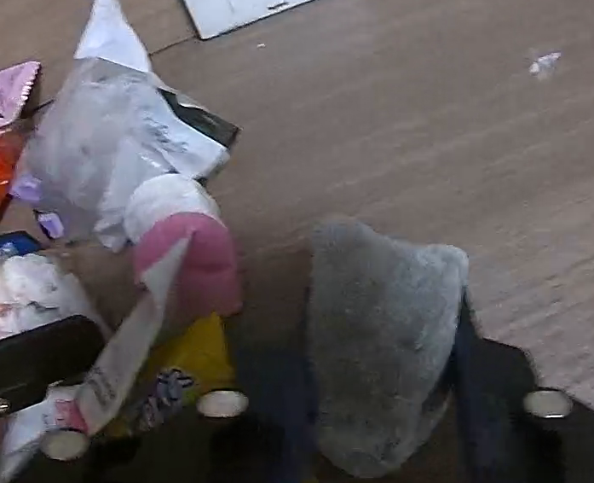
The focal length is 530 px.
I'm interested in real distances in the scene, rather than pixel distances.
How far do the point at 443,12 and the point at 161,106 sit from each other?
13.1 centimetres

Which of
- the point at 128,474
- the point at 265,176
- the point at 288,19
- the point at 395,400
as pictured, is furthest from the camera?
the point at 288,19

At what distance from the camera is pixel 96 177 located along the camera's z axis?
0.165 m

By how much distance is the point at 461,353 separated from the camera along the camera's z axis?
0.317ft

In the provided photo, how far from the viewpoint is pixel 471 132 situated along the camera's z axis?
17.2 centimetres

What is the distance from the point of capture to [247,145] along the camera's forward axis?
0.659ft

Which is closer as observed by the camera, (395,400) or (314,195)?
(395,400)

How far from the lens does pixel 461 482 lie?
4.49 inches

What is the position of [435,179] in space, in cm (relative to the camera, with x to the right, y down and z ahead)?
(4.5, -2.0, 16.6)

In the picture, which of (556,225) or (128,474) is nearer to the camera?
(128,474)

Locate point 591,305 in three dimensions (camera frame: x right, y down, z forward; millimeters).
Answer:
(79, 19, 126)

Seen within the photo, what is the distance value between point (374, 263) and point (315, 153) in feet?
0.274

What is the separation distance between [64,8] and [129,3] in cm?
3.5

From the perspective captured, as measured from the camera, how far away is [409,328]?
104 mm

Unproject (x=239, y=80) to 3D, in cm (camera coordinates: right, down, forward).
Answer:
(-2.7, -7.0, 22.6)

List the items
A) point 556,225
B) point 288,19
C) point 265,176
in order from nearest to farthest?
1. point 556,225
2. point 265,176
3. point 288,19

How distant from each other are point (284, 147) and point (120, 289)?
0.262ft

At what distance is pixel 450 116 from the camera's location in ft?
0.584

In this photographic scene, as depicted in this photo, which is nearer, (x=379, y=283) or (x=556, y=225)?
(x=379, y=283)

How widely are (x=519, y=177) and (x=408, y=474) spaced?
0.097 meters

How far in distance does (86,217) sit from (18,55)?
0.137 m

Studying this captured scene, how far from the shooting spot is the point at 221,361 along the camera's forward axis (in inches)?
5.14

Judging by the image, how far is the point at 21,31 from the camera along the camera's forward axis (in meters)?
0.232
